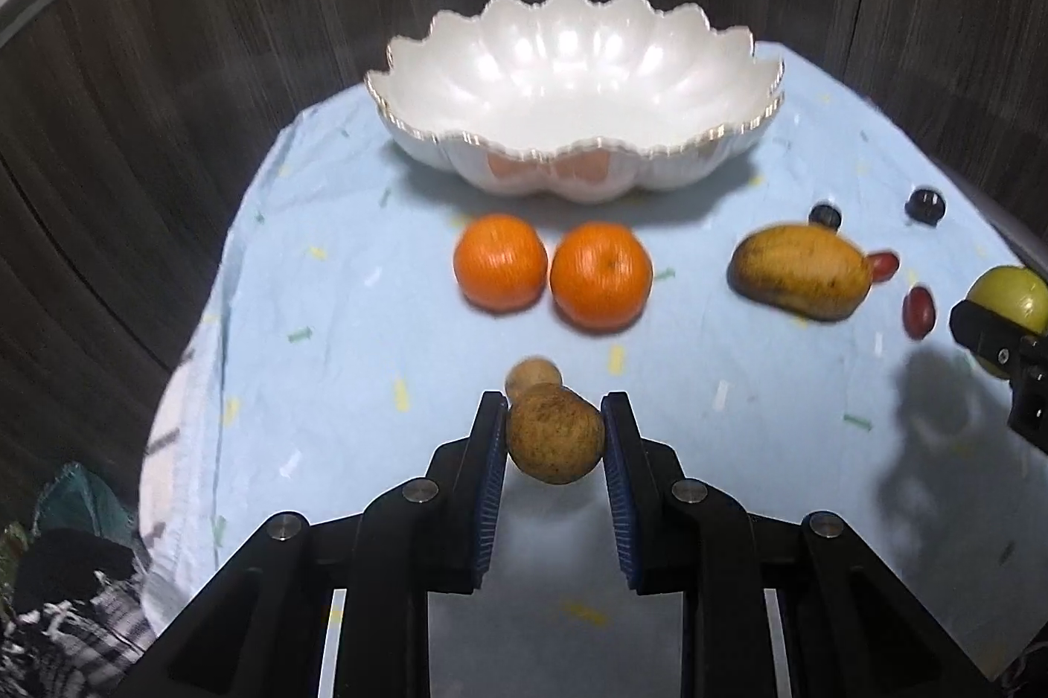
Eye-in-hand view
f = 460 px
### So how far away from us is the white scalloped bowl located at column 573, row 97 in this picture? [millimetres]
352mm

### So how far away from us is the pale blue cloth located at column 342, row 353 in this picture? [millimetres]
207mm

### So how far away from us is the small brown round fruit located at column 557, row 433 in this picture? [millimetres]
103mm

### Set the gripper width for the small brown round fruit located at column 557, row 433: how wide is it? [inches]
1.0in

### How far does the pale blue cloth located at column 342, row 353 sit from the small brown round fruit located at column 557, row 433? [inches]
5.8in

